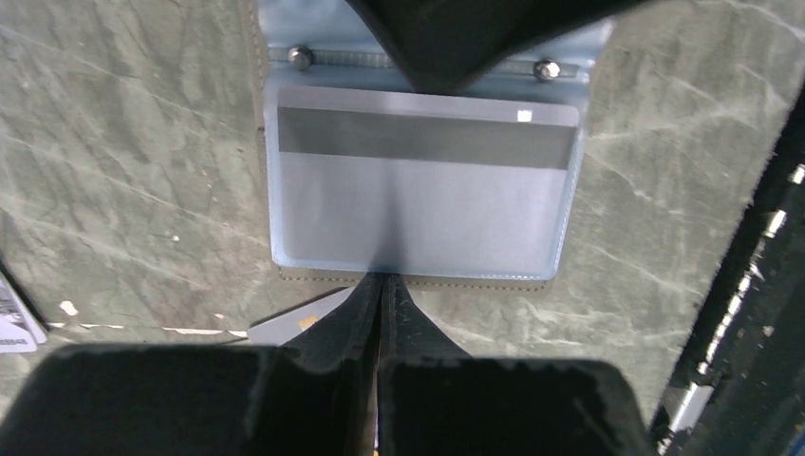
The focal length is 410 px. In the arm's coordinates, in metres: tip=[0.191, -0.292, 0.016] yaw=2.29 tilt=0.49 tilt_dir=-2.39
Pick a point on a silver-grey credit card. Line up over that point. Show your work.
Silver-grey credit card: at (422, 191)
Where the gripper would land: (385, 269)
Offset right in the image ≈ 0.013 m
Offset up in the image ≈ 0.036 m
Image right, in the arm's axes = (cos(yaw), sin(yaw)) = (cos(2.29), sin(2.29)) = (-0.659, 0.752)
Image up, in the arm's axes = (-sin(yaw), cos(yaw)) = (-0.752, -0.659)
Move = offset right × image right + offset up × image up = 0.013 × (-0.659, 0.752) + 0.036 × (-0.752, -0.659) = (-0.036, -0.014) m
New position = tip + move = (0.191, -0.292) + (-0.036, -0.014) = (0.155, -0.306) m
Distance to move = √((-0.036)² + (-0.014)²) = 0.039 m
Lined up before moving (within 0.02 m)? 0.039 ≥ 0.02, so no
